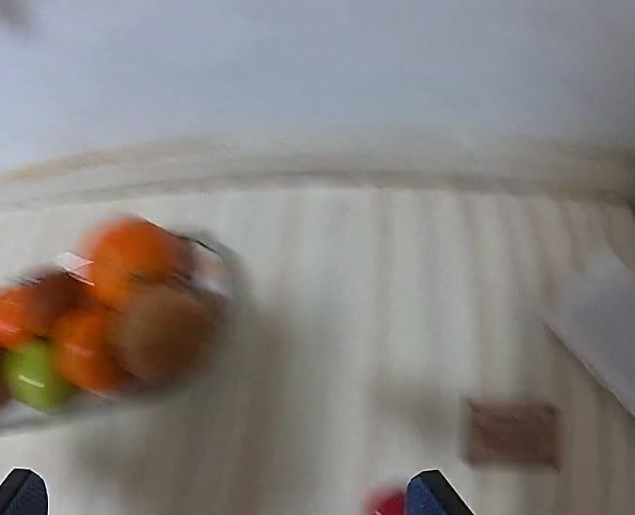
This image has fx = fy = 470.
Camera distance of the brown card @ (514,433)? Round it. Tell me briefly. Write 'skip' for anything that's not in the picture.
It's roughly 12 inches from the lens.
Which has more distance from the camera: point (382,429) or point (269,61)? Tell me briefly.
Point (269,61) is the more distant one.
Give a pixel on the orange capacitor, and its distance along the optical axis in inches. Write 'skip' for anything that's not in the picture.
skip
Is there a white paper in view?
yes
